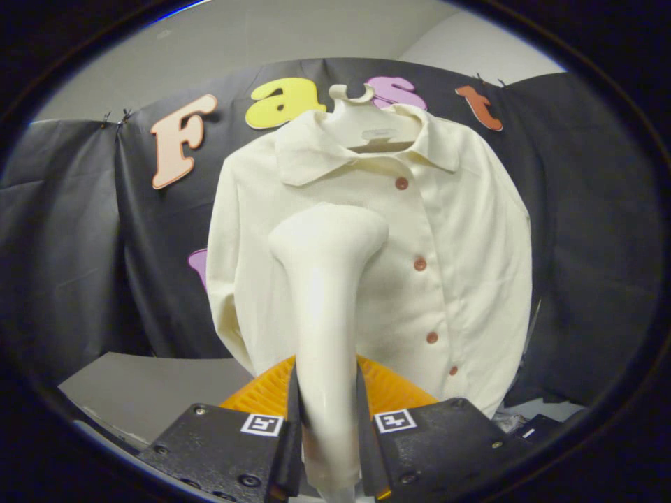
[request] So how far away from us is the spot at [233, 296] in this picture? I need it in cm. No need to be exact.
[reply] Roughly 21 centimeters from the viewpoint.
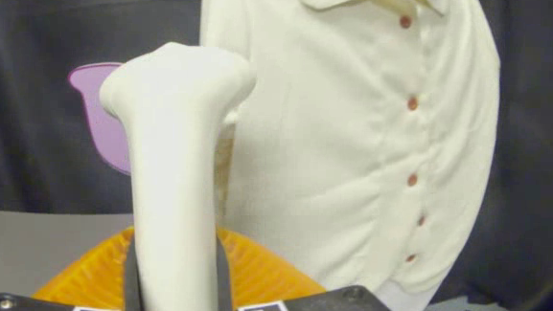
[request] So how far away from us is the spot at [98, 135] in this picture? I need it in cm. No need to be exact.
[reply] Roughly 57 centimeters from the viewpoint.
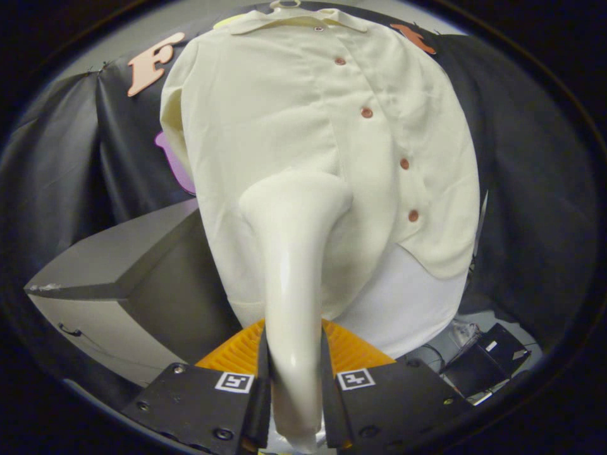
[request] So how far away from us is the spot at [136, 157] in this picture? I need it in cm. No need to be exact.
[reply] Roughly 46 centimeters from the viewpoint.
